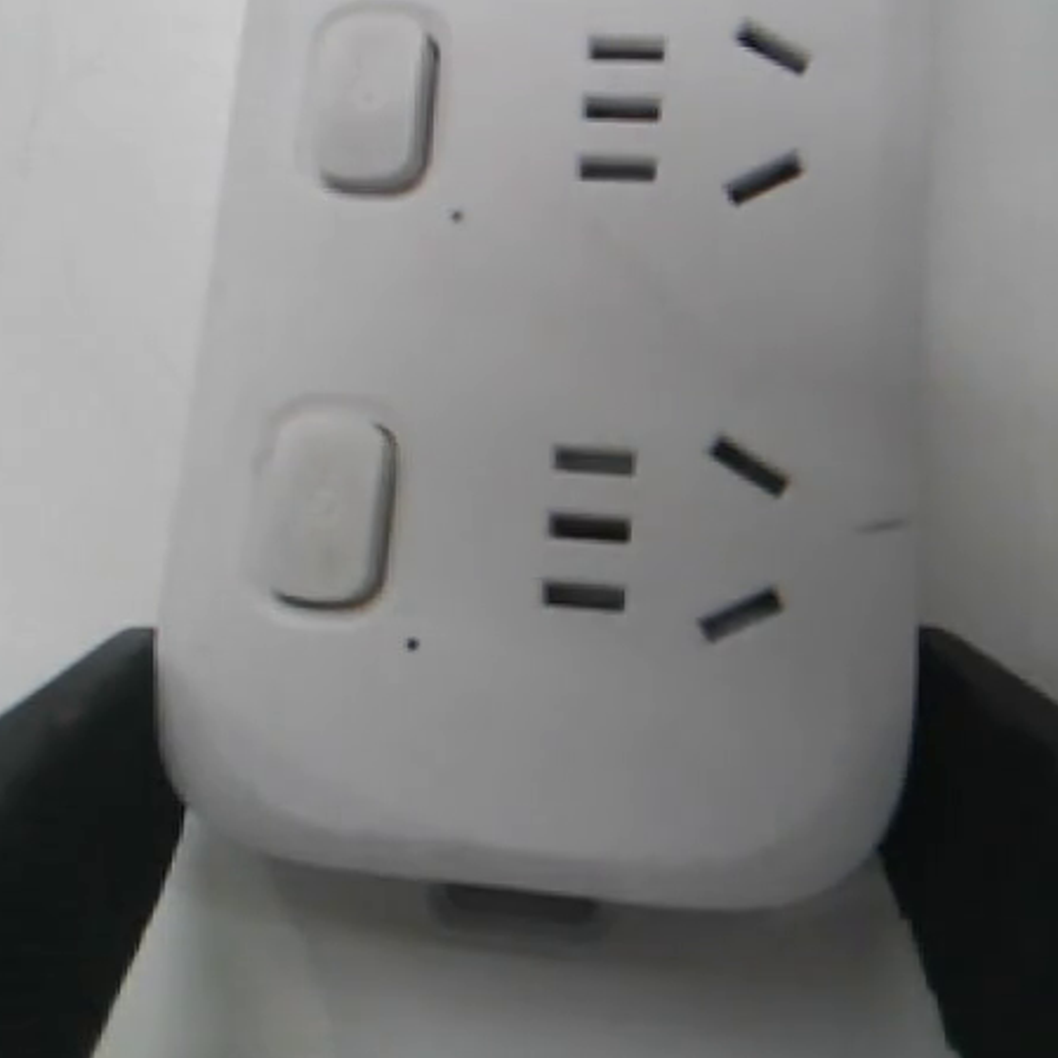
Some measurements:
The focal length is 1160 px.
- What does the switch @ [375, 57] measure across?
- Approximately 1.2 cm.
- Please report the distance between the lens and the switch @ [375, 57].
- Approximately 12.1 cm.
